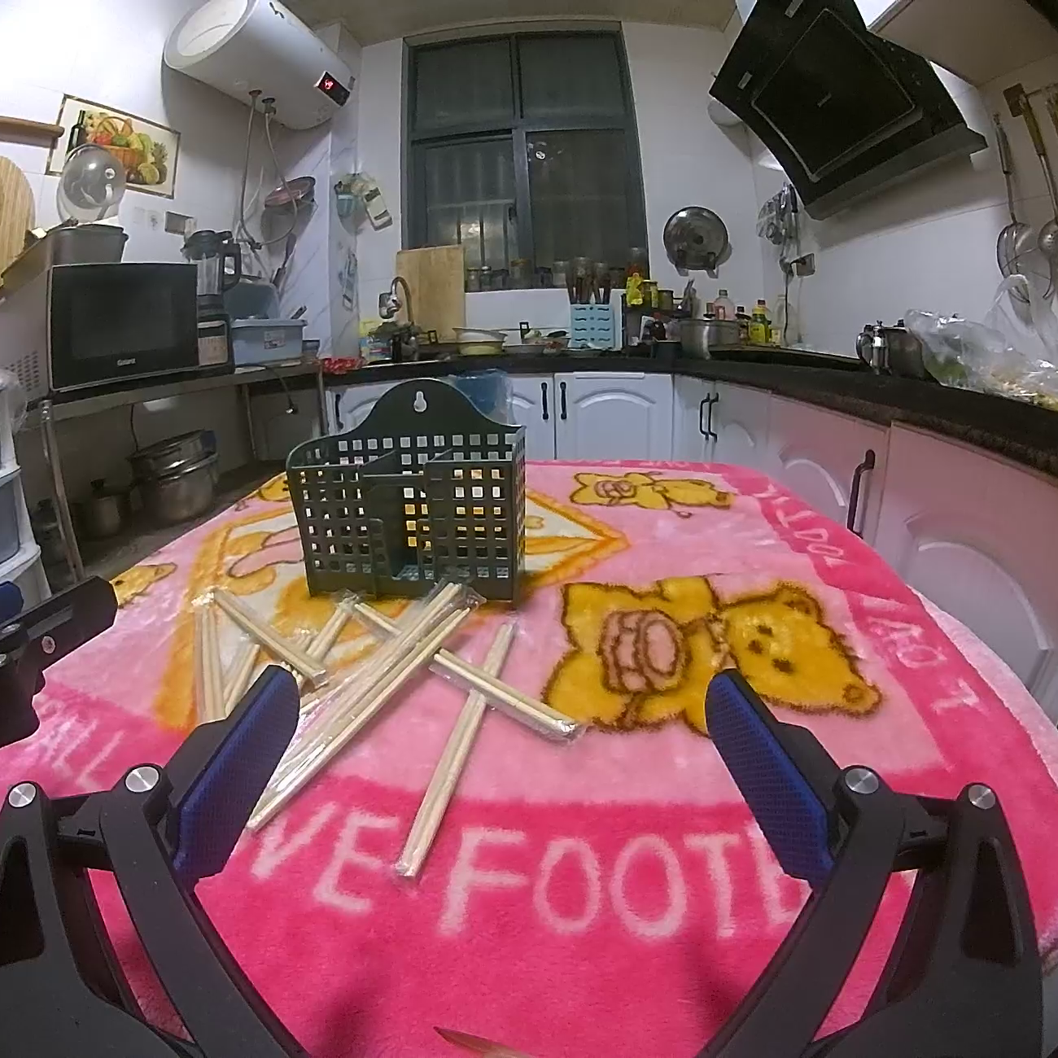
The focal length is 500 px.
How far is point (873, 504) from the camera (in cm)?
47.7
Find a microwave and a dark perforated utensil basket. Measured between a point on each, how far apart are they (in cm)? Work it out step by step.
Microwave: at (121, 332), depth ≈ 74.5 cm
Dark perforated utensil basket: at (406, 501), depth ≈ 37.8 cm
Gap in the image plane ≈ 81.7 cm
Depth gap = 74.5 - 37.8 = 36.7 cm
Straight-line distance = √(gap in the image plane² + depth gap²) = √(81.7² + 36.7²) = 89.6 cm
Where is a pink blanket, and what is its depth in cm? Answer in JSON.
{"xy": [600, 898], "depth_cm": 14.3}
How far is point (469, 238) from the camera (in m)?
2.107
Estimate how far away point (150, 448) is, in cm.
105.1
